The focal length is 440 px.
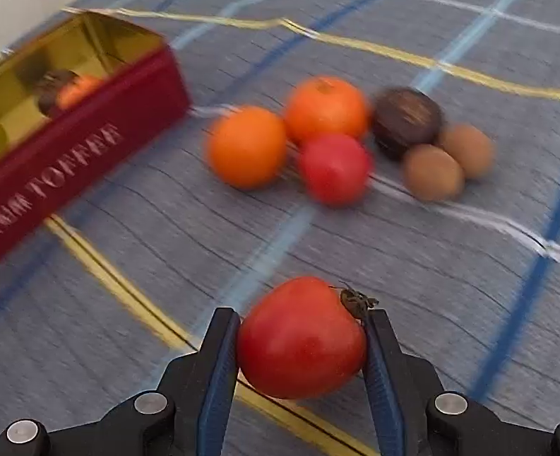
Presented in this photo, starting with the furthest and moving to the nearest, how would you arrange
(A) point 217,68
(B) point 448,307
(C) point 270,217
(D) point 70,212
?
(A) point 217,68, (D) point 70,212, (C) point 270,217, (B) point 448,307

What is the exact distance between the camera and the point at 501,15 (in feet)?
0.932

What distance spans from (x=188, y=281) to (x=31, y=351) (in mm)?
84

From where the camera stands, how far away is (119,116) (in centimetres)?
22.7

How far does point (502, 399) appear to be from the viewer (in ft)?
0.409

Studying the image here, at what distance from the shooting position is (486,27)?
27.6 cm

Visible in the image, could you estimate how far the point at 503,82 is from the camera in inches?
9.01

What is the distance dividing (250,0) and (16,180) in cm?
28.0

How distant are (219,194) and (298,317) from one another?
0.117 m

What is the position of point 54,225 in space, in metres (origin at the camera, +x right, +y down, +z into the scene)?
(-0.127, 0.000, 0.221)

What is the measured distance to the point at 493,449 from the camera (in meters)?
0.064

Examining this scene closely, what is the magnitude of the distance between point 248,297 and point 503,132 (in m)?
0.154

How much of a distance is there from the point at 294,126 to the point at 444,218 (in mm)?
81

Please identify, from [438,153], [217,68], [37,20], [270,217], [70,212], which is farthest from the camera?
[37,20]

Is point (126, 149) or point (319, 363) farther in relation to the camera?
point (126, 149)

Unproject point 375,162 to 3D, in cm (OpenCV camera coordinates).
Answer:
(4.6, -3.1, 20.5)

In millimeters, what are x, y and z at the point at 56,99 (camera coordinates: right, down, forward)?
(-166, -93, 281)

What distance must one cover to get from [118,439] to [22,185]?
0.601ft

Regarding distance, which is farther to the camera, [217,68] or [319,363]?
[217,68]

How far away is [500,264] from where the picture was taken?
0.513 feet

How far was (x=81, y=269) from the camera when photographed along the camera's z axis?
0.197m

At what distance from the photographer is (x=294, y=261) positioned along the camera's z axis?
0.178 metres

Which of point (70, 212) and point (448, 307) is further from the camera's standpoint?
point (70, 212)
